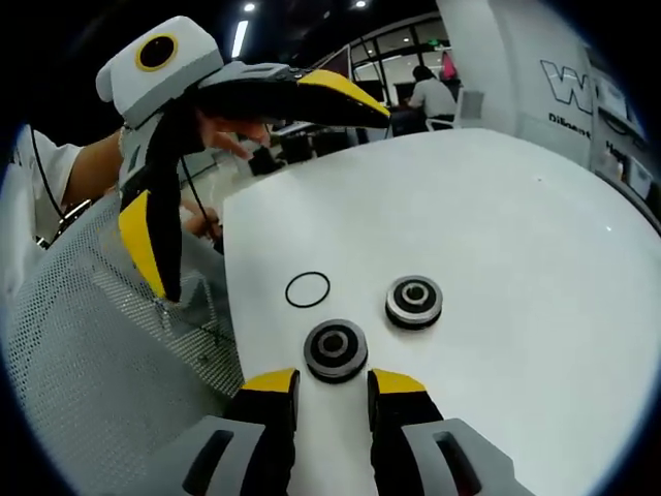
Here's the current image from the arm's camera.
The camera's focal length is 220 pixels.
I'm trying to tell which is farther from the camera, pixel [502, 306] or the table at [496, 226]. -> the table at [496, 226]
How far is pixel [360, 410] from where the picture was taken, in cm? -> 11 cm
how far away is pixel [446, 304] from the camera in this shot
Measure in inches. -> 6 in
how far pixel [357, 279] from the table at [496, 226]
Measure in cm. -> 19 cm
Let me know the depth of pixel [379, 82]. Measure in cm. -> 199 cm
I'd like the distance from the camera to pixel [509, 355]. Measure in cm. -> 11 cm
